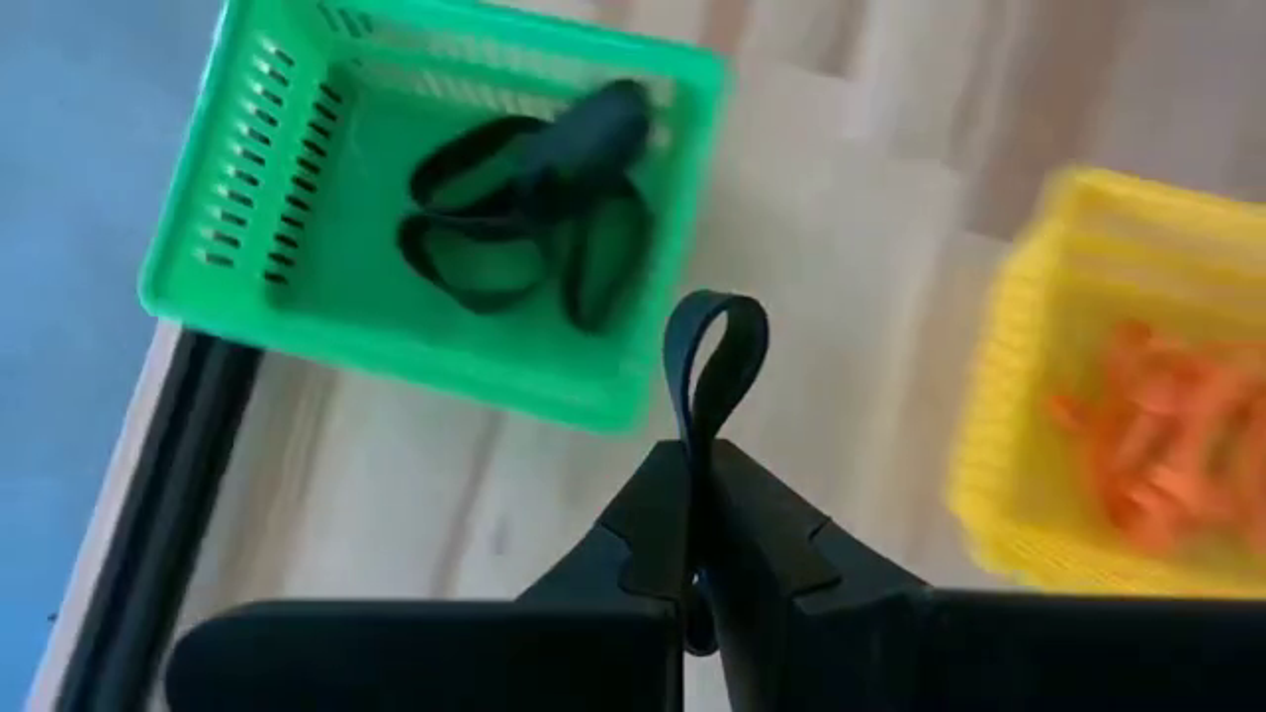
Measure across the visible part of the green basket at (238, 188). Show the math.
Real span ~ 14.9 cm
Opposite edges: (191, 126), (686, 249)
Span in pixels = sqrt((686 - 191)**2 + (249 - 126)**2) = 510 px
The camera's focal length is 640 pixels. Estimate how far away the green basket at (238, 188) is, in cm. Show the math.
Distance from the camera = focal length * real span / span in pixels = 640 * 14.9 / 510 = 18.7 cm
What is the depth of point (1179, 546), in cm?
20.4
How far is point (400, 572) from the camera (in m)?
0.231
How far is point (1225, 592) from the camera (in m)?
0.185
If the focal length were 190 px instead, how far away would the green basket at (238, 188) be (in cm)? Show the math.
Distance from the camera = focal length * real span / span in pixels = 190 * 14.9 / 510 = 5.6 cm
